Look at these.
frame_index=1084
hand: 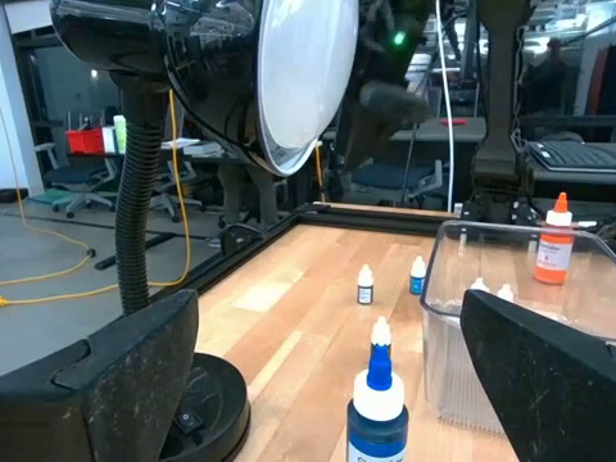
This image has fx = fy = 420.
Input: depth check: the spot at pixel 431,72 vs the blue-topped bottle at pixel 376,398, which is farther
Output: The spot at pixel 431,72
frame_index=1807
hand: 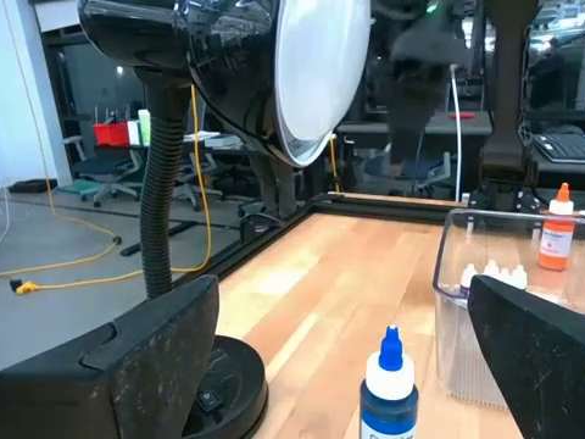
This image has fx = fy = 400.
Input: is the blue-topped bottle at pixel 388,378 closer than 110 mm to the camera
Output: No
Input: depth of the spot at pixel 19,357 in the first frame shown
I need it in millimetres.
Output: 1285 mm
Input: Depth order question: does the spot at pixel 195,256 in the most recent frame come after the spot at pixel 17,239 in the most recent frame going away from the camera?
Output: No
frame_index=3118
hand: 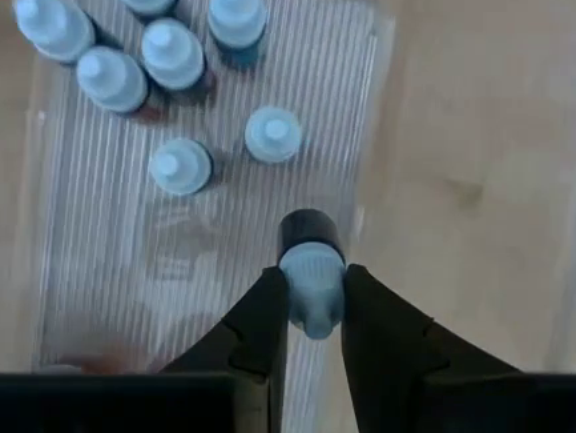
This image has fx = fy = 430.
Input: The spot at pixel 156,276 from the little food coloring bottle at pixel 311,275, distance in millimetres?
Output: 87 mm
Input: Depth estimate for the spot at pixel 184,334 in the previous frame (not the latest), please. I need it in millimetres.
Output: 84 mm
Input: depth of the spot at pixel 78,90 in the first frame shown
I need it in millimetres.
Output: 3234 mm
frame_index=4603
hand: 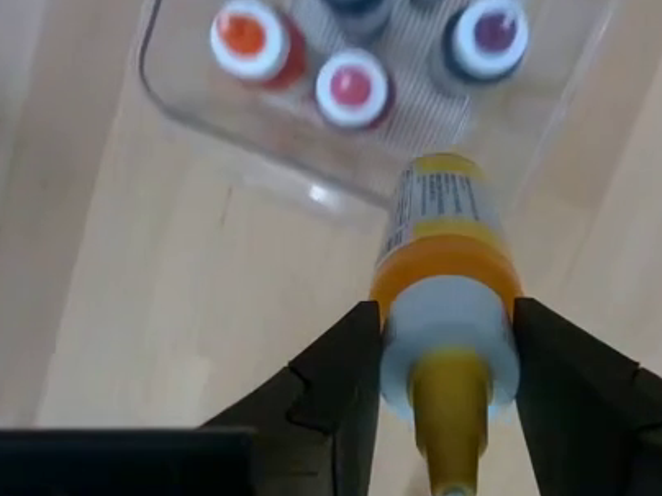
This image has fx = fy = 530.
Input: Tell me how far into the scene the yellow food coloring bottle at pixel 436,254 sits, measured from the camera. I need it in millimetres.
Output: 108 mm
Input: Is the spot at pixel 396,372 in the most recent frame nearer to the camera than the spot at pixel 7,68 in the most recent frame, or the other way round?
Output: The spot at pixel 396,372 in the most recent frame
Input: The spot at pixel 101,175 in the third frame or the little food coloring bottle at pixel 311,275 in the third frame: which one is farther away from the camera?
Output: The spot at pixel 101,175 in the third frame
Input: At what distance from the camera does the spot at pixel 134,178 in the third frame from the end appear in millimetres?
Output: 2984 mm
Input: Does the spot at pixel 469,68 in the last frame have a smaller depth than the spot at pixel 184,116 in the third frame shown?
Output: No
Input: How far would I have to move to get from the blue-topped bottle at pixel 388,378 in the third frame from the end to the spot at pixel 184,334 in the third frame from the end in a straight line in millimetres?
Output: 161 mm
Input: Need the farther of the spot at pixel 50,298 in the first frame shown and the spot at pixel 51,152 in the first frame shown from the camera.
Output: The spot at pixel 51,152 in the first frame shown
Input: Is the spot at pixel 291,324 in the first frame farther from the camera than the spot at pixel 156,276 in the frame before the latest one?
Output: Yes
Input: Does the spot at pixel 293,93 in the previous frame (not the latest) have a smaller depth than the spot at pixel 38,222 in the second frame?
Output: Yes
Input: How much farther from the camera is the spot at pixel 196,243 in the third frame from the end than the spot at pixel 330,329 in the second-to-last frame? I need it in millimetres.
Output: 2048 mm
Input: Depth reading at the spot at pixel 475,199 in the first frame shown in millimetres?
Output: 718 mm
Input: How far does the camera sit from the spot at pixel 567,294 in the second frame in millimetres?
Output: 440 mm
